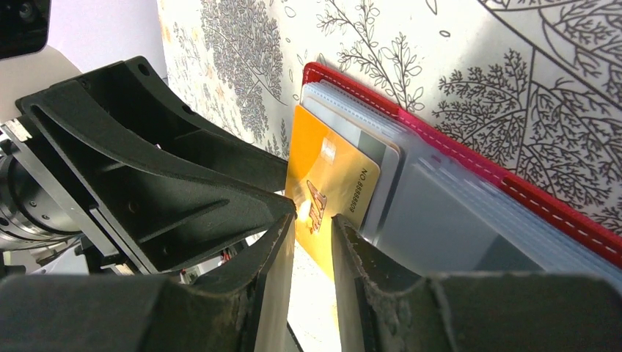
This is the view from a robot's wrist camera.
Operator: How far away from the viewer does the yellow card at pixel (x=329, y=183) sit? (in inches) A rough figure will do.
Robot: Approximately 6 in.
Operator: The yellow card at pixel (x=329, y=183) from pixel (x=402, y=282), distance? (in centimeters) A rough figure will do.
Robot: I get 8 cm.
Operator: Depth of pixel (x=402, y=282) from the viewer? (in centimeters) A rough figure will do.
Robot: I'd say 7 cm.
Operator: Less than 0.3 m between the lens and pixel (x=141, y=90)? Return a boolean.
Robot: true
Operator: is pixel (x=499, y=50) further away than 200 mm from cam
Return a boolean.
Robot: false
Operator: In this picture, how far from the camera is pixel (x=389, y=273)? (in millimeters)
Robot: 77 mm or so.
